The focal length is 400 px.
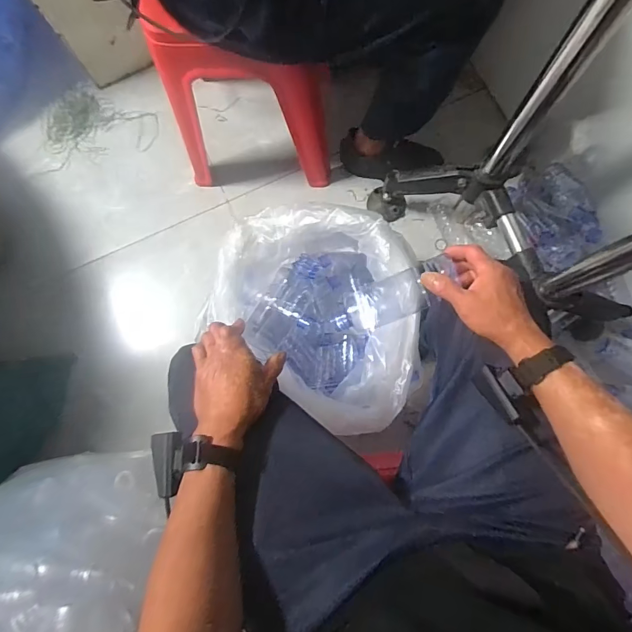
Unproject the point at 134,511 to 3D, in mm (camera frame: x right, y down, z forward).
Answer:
(-312, 336, 691)

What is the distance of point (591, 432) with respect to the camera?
380 millimetres

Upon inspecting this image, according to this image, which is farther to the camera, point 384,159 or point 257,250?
point 384,159

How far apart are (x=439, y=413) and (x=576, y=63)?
0.509m

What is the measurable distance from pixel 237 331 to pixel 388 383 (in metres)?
0.336

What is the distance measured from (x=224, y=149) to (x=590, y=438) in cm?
115.3

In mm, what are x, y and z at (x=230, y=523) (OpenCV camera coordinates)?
(-87, 209, 407)

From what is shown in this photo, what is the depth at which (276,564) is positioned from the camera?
40.3 cm

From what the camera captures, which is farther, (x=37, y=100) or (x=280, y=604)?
(x=37, y=100)

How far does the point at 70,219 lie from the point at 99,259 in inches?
6.46

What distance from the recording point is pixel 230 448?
17.45 inches

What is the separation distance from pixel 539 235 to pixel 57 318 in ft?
3.917

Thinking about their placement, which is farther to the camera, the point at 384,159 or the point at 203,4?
the point at 384,159

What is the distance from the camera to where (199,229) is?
110.9 cm

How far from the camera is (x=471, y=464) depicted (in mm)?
463

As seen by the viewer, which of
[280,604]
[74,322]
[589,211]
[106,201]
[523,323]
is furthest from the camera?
[106,201]

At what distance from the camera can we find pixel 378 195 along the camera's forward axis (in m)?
1.094

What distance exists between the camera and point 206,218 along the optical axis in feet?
3.640

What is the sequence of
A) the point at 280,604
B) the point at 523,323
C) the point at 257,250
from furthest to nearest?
the point at 257,250
the point at 523,323
the point at 280,604

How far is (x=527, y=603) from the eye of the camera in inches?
13.79

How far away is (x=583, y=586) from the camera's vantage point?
36.1 cm

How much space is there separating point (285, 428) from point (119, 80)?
1.256 m

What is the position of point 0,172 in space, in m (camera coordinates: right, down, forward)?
(-0.831, -0.377, 1.059)
